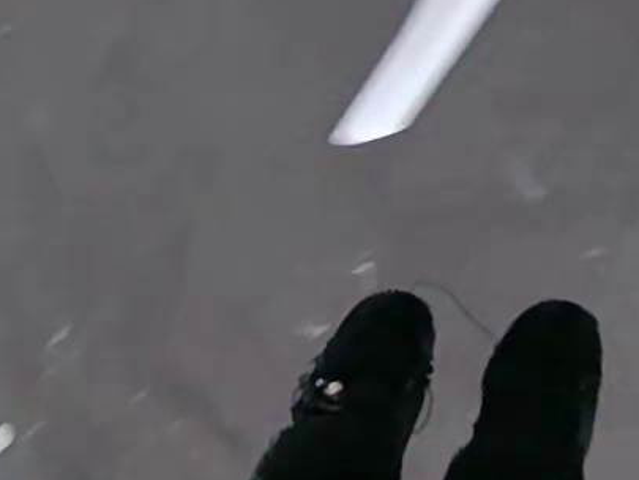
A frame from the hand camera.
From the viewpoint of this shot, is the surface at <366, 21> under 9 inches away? no
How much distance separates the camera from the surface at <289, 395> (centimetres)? The surface at <289, 395> sits about 60.5 centimetres away.
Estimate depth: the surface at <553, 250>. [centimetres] The camera is 52.0 centimetres from the surface at <553, 250>.
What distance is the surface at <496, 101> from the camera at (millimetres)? The depth is 535 millimetres.
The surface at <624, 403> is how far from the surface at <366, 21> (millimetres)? About 294 millimetres, straight-line.
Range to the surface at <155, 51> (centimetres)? 65.1 centimetres.
